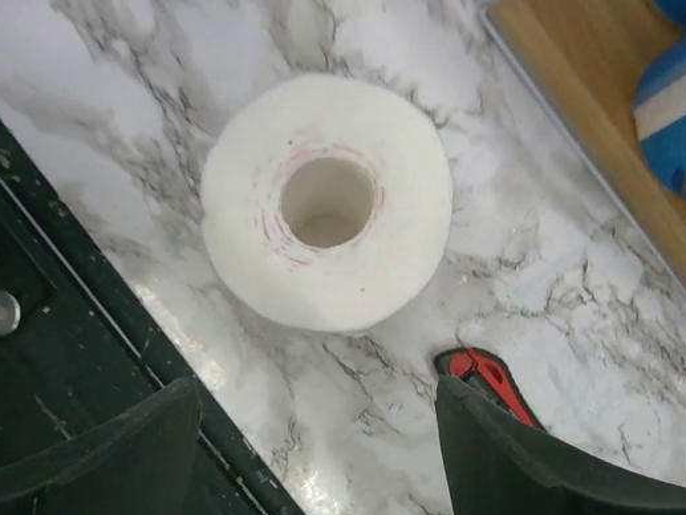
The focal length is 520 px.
[request] The roll located at (327, 199) remains still. In the picture, must the red-and-black knife located at (492, 385) travel down or up to get to it?
[reply] up
[request] What horizontal direction, left or right, takes the red-and-black knife located at (492, 385) to the roll located at (327, 199) in this picture?
[reply] left
